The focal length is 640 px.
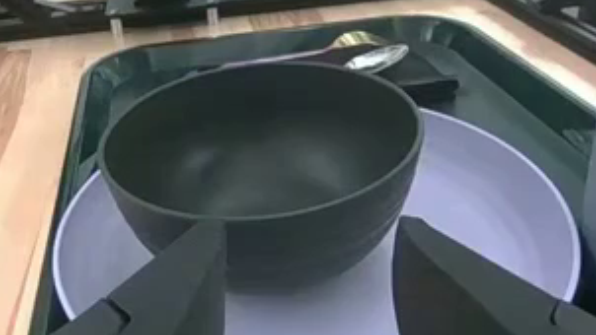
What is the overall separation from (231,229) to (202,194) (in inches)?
4.36

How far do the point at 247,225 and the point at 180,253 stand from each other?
15.5 centimetres

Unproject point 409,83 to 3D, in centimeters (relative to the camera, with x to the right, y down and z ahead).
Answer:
(8.5, -6.6, 50.3)

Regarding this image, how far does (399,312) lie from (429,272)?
15 millimetres

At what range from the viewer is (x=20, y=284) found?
0.33 metres

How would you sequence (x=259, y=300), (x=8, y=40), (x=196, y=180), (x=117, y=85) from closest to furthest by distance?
(x=259, y=300) < (x=196, y=180) < (x=117, y=85) < (x=8, y=40)

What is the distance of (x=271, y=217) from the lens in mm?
242

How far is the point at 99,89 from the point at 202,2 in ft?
0.70

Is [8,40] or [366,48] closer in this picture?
[366,48]

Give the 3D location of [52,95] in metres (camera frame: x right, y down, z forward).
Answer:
(-0.221, -0.065, 0.554)

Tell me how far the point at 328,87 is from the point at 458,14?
39.2cm

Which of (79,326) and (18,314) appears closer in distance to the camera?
(79,326)

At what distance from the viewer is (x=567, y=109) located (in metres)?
0.47

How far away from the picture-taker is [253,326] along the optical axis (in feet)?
0.97

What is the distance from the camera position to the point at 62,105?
53.3 cm

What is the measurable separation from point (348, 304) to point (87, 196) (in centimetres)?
14.9

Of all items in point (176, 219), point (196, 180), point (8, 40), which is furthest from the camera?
point (8, 40)

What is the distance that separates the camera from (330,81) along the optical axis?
355mm

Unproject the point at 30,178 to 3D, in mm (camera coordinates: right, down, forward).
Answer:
(-186, 8, 430)

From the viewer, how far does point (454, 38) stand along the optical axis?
611mm

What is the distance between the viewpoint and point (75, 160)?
0.44 metres

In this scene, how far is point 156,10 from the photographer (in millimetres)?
691

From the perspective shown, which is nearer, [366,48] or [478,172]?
[478,172]
